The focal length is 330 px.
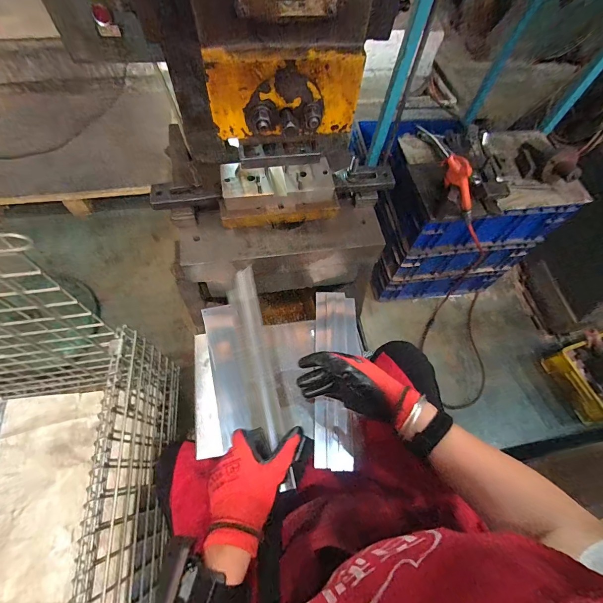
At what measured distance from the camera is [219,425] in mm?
565

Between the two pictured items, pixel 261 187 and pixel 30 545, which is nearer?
pixel 261 187

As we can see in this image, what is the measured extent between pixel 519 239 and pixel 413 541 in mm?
1034

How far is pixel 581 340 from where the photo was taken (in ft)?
3.706

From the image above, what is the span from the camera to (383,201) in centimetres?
109.6

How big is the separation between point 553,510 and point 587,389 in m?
0.996

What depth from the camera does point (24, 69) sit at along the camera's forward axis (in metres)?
1.349

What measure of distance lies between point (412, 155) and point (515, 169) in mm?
291

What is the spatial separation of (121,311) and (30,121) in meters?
1.046

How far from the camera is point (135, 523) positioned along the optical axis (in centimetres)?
65.8

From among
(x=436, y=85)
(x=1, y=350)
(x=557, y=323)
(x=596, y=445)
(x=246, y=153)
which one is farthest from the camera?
(x=436, y=85)

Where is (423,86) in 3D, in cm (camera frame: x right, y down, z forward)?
(66.1, -116.7, 177.9)

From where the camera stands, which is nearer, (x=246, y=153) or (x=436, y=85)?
(x=246, y=153)

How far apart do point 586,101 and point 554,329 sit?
0.751 metres

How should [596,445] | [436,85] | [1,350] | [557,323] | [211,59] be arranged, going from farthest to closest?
[436,85] → [557,323] → [596,445] → [1,350] → [211,59]

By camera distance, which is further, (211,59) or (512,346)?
(512,346)

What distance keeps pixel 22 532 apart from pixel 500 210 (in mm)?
1437

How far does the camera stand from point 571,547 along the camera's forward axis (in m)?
0.306

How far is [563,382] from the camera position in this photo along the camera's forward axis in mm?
1107

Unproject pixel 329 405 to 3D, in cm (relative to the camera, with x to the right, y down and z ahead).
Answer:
(4.9, 18.7, 58.6)

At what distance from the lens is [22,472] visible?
2.775 feet

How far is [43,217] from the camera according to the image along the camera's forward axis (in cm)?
123.8

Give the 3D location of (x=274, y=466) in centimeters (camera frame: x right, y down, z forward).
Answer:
(-3.2, 19.4, 38.6)
